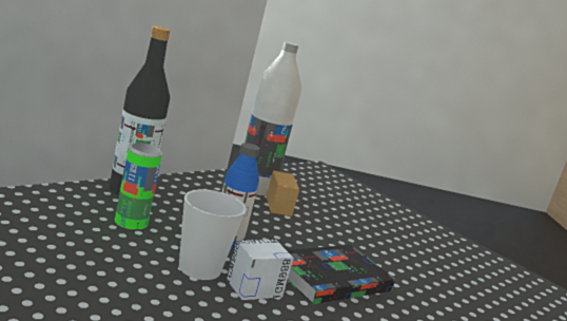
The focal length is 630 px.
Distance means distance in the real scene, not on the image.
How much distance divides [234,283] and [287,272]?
7.8cm

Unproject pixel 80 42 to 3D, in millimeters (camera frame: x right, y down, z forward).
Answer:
(-457, -264, 1409)

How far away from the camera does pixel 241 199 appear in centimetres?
100.5

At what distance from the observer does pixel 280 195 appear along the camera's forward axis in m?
1.210

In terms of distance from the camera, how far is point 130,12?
146.7 centimetres

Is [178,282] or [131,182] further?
[131,182]

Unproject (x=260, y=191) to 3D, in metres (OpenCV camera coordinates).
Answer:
(-0.047, 0.064, 1.292)

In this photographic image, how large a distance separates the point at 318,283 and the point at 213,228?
18.8 centimetres

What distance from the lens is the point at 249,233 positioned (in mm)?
1104

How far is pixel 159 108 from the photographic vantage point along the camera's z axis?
1.080 metres

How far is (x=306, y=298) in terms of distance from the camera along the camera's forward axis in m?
0.941

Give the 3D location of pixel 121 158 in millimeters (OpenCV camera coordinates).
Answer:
(-284, -3, 1101)

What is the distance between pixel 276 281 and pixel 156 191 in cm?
37.2

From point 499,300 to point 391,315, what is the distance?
0.857 ft

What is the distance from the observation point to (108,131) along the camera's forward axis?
1.553 m

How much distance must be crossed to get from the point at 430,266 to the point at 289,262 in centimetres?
37.9

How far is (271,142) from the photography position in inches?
49.57

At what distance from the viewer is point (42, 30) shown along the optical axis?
4.384 feet

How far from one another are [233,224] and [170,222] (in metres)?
0.216
